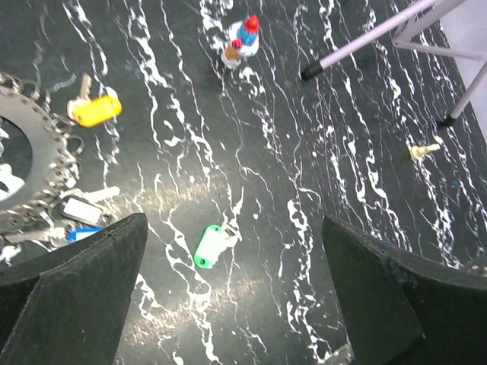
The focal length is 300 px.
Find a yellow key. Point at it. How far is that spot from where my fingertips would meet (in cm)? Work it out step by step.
Where the fingertips would meet: at (234, 221), depth ≈ 14.9 cm
Yellow key: at (90, 114), depth ≈ 29.8 cm
Ahead = object depth - fingertip depth = 29.8 - 14.9 = 14.9 cm
Right of the fingertips ≈ -14.7 cm
Down from the fingertips ≈ -8.9 cm
Straight-line distance = √(ahead² + right² + down²) = √(14.9² + (-14.7)² + (-8.9)²) = 22.7 cm
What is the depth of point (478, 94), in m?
0.675
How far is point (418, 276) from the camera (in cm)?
7.3
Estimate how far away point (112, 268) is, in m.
0.110
